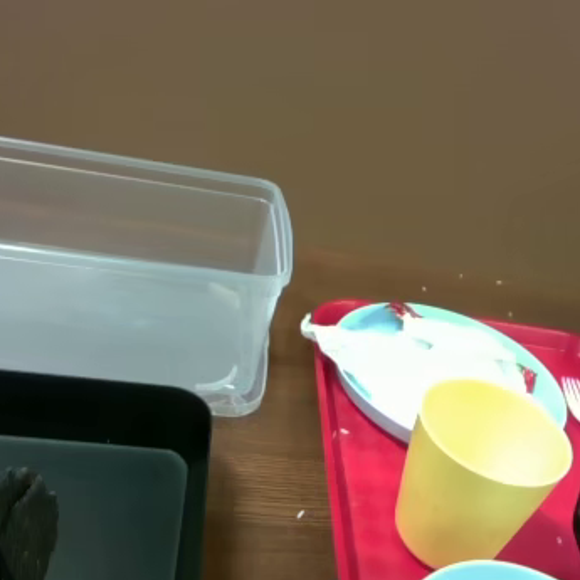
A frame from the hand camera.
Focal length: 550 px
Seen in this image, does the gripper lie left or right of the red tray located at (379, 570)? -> left
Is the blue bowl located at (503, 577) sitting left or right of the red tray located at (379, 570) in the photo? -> right
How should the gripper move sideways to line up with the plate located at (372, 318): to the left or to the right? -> right
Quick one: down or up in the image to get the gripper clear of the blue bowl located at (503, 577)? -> up
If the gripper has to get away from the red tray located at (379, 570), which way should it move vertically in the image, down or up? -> up
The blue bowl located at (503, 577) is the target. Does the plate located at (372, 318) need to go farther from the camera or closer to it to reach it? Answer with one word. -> closer
